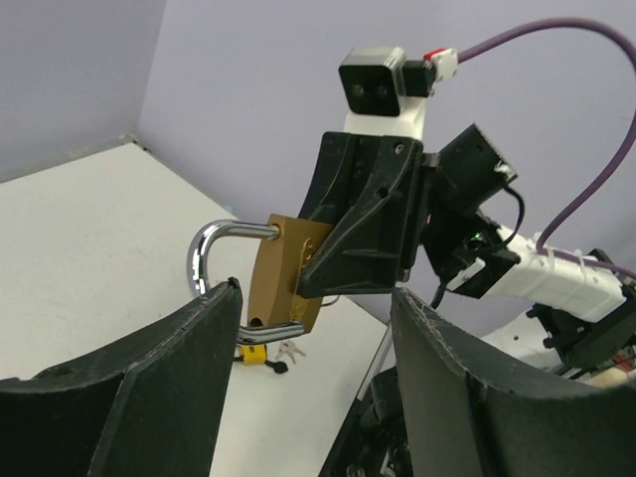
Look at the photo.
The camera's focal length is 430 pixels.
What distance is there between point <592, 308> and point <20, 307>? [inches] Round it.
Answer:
29
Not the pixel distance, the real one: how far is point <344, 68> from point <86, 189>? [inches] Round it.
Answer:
27
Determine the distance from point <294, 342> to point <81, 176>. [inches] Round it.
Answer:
20
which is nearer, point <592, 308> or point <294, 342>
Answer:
point <592, 308>
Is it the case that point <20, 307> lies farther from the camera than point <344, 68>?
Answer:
Yes.
